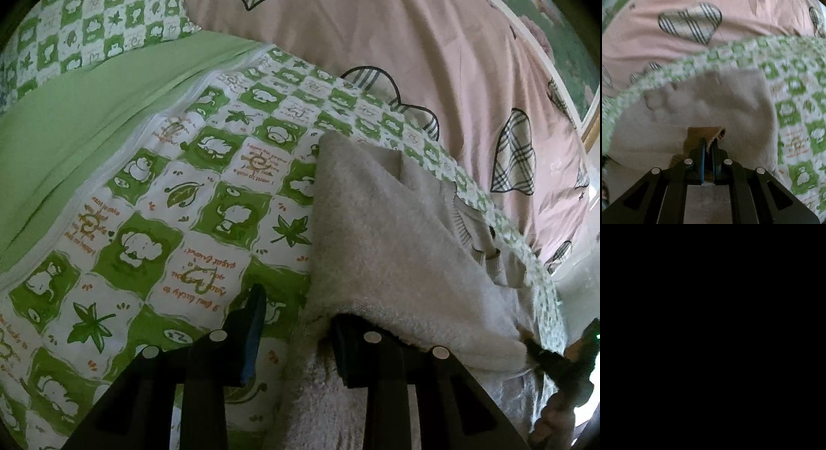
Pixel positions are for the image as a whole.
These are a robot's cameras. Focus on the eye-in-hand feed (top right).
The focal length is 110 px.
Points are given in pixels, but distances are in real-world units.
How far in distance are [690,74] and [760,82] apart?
201mm

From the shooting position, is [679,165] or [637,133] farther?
[637,133]

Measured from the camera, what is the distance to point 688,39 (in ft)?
0.97

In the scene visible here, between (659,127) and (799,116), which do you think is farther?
(659,127)

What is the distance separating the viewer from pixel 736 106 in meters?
0.15

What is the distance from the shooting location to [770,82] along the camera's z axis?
16.7 cm

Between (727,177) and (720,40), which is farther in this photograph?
(720,40)

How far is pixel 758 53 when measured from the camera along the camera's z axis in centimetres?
22.3

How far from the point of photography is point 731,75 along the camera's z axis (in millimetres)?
181

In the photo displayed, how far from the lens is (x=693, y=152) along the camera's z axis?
0.09m

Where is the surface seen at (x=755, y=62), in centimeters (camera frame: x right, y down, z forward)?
(9.1, -10.8, 20.4)

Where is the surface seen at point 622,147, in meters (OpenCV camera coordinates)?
(-0.270, 0.102, 0.217)

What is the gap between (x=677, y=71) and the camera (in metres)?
0.32

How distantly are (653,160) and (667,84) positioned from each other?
0.22 m

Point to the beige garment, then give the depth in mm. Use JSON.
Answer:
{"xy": [699, 106], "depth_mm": 189}

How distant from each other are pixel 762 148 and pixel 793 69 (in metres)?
0.17

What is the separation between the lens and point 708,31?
0.28m

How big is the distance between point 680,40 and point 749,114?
0.34 meters
